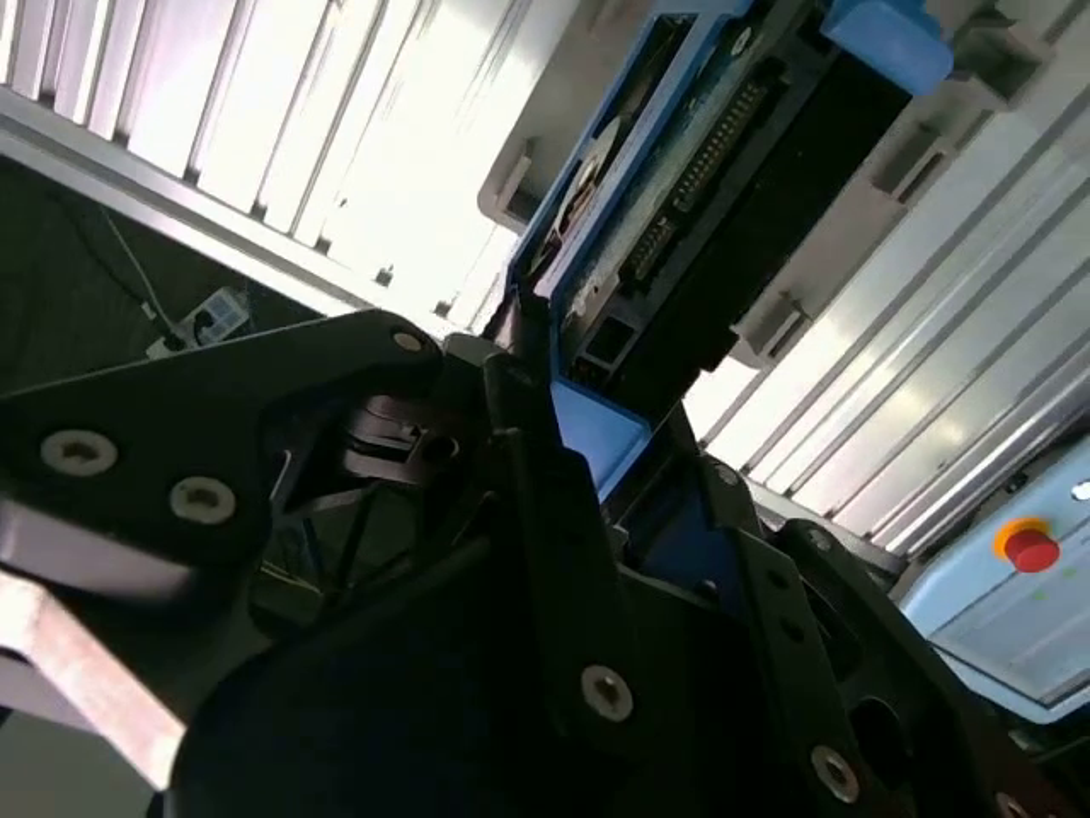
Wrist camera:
I'm curious how wide the red button @ (1031, 549) is.
28 millimetres.
I want to know how far the red button @ (1031, 549) is from the camera.
437 millimetres.
